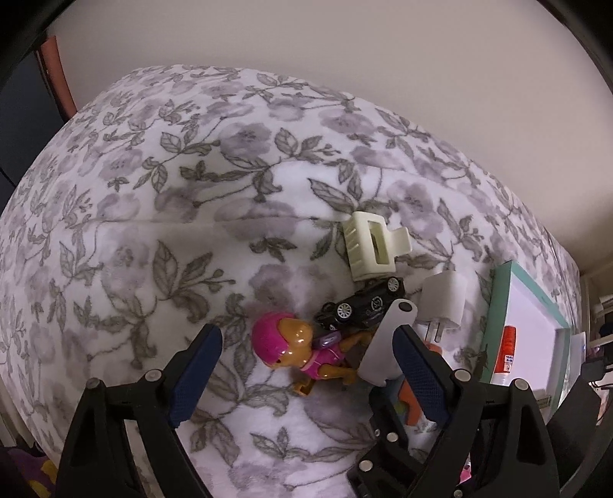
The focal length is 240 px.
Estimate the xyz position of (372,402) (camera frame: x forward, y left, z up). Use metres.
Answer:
(0.143, -0.048, -0.100)

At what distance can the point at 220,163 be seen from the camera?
22.4 cm

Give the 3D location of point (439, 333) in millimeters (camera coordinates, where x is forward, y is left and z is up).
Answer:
(162, -108, -56)

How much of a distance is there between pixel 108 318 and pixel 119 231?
8.2cm

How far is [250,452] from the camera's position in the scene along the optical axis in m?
0.134

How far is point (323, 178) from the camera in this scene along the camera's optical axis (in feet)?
0.739

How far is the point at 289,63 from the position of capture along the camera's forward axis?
0.296 meters

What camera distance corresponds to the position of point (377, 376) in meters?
0.131

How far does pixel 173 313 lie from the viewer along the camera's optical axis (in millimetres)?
166

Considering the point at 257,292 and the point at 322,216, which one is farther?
the point at 322,216

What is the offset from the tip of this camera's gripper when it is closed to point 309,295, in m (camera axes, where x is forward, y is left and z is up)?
(0.056, -0.004, 0.009)

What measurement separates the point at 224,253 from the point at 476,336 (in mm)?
262

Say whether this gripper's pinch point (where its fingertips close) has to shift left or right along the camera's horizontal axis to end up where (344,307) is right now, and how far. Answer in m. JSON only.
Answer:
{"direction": "right", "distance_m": 0.026}

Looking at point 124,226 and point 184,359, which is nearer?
point 184,359

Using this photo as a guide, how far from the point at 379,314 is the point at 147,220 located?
225 mm

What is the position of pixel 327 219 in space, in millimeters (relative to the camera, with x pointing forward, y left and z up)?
(211, -20, 39)

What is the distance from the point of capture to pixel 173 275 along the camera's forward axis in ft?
0.576

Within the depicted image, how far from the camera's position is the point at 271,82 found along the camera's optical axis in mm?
299

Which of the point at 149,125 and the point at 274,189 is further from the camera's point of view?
the point at 149,125

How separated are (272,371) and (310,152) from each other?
0.728 ft

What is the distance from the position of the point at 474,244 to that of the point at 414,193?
97 mm

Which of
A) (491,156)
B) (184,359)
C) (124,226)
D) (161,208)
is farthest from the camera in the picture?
(491,156)

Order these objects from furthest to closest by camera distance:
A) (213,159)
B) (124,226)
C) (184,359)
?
(213,159)
(124,226)
(184,359)

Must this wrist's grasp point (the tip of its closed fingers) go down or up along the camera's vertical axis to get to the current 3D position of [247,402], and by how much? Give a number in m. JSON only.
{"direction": "down", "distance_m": 0.070}

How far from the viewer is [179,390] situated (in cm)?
6.6

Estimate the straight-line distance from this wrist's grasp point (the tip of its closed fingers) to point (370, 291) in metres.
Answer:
0.061

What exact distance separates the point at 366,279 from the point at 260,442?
15.9cm
